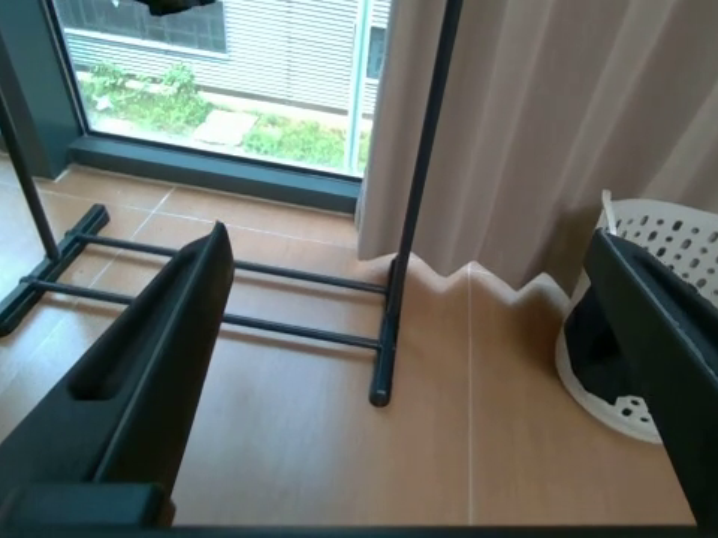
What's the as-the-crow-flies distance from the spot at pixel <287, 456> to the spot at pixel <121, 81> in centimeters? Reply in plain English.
As the crow flies, the spot at pixel <287, 456> to the spot at pixel <121, 81> is 107.4 cm.
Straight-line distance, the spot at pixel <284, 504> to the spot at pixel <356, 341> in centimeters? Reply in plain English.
distance from the spot at pixel <284, 504> to the spot at pixel <356, 341> is roughly 33.5 cm
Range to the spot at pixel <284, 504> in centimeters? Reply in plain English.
The distance between the lens and the spot at pixel <284, 504> is 71.5 cm.
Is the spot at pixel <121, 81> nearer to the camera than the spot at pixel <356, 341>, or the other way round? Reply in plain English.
In the comparison between the spot at pixel <356, 341> and the spot at pixel <121, 81>, the closer to the camera is the spot at pixel <356, 341>.
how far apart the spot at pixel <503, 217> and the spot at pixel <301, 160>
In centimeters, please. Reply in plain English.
The actual distance between the spot at pixel <503, 217> and the spot at pixel <301, 160> is close to 58.0 cm.
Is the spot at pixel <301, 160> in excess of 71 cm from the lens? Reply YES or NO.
YES
